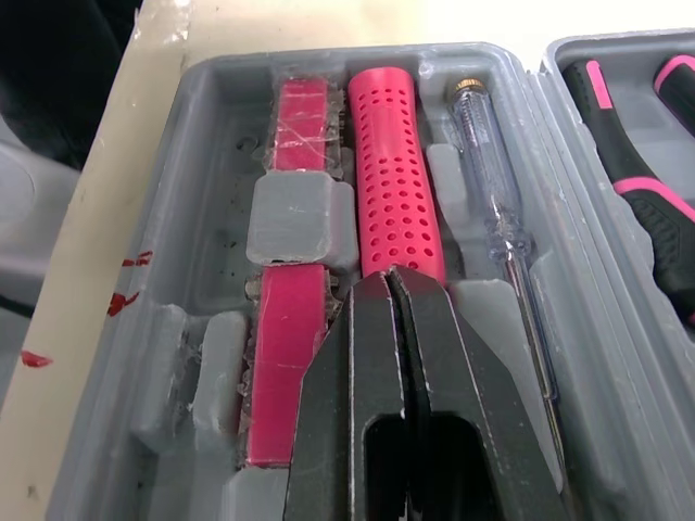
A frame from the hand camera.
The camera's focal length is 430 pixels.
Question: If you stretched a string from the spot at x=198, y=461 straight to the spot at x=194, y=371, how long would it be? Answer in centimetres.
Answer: About 1.9 centimetres apart.

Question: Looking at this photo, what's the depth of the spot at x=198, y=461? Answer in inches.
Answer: Looks like 3.4 inches.

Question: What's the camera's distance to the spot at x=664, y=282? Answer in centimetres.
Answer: About 9.6 centimetres.

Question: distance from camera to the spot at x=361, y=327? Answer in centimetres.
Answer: Looks like 7.4 centimetres.

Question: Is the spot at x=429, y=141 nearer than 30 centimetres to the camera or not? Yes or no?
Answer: yes

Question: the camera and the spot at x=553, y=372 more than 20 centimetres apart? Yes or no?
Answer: no

